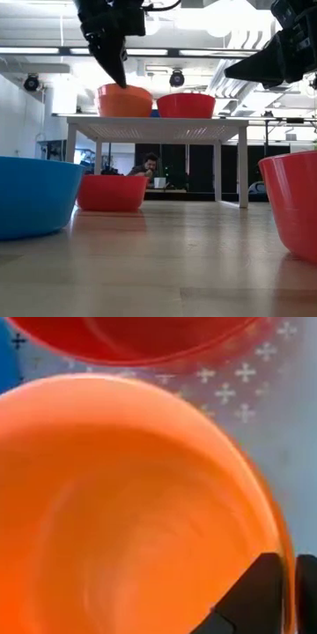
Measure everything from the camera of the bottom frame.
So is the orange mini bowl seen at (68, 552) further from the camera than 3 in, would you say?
yes
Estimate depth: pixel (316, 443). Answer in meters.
0.159 m
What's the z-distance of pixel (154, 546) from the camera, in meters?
0.145 m
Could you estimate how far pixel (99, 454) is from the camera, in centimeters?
14.1 cm
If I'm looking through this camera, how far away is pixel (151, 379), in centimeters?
18.3 cm
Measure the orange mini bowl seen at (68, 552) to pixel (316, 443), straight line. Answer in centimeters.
9.3 cm
